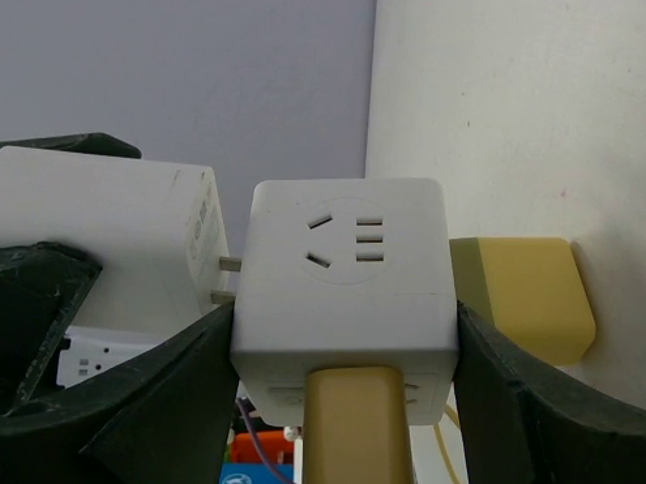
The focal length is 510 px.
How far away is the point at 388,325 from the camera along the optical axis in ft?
0.416

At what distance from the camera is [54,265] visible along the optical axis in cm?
12.8

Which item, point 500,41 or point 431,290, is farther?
point 500,41

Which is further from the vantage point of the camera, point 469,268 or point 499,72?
point 499,72

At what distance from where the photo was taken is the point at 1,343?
15.2 cm

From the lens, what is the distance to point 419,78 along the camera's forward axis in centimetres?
39.7

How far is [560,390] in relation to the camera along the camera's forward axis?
81 millimetres

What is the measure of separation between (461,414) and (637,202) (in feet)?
0.243

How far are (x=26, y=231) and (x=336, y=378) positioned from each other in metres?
0.083

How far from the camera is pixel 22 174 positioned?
0.135 m

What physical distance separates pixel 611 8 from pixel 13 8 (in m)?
0.798

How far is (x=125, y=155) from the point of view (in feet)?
0.503

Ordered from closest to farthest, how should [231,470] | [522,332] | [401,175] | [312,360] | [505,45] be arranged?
[312,360] < [522,332] < [505,45] < [401,175] < [231,470]

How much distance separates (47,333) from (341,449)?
88 millimetres

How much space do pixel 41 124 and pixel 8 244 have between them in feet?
2.469

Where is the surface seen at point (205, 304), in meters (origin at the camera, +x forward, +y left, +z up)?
(0.151, 0.034, -0.018)

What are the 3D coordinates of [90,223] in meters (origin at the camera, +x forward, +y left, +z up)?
(0.129, 0.056, 0.004)

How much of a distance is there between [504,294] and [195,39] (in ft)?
2.299

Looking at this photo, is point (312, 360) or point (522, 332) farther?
point (522, 332)

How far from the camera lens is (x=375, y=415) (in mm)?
118

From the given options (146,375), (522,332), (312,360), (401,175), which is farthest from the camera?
(401,175)

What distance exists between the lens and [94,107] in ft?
2.541

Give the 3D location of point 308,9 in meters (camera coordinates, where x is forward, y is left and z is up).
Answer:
(0.732, 0.019, 0.329)
